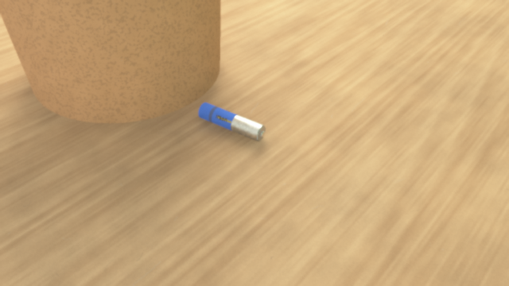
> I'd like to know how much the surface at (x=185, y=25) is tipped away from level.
88 deg
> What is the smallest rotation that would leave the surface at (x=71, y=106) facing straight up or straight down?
87 deg
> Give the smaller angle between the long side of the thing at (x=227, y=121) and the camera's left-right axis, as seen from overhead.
32 deg
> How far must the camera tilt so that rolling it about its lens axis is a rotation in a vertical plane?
40 deg
